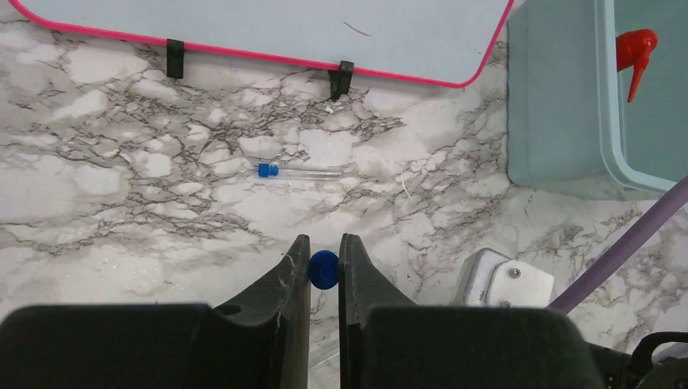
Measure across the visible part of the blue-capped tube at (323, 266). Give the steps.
Real span ≈ 1.4 cm
Endpoints: (323, 250), (323, 289)
Span in the image = 289 - 250 = 39 px
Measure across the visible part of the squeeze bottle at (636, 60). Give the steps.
Real span ≈ 6.1 cm
Endpoints: (636, 30), (636, 91)
Span in the image = 91 - 30 = 61 px
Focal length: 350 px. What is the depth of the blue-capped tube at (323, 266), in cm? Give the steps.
Depth = focal length · real span / span in the image = 350 · 1.4 / 39 = 12.6 cm
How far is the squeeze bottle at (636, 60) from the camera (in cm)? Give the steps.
Depth = focal length · real span / span in the image = 350 · 6.1 / 61 = 35.0 cm
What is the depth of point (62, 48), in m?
0.285
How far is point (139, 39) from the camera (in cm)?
28.5
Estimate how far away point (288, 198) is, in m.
0.340
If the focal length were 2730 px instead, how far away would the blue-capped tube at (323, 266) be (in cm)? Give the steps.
Depth = focal length · real span / span in the image = 2730 · 1.4 / 39 = 98.0 cm
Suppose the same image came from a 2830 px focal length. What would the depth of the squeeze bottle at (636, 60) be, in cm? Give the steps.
Depth = focal length · real span / span in the image = 2830 · 6.1 / 61 = 283.0 cm
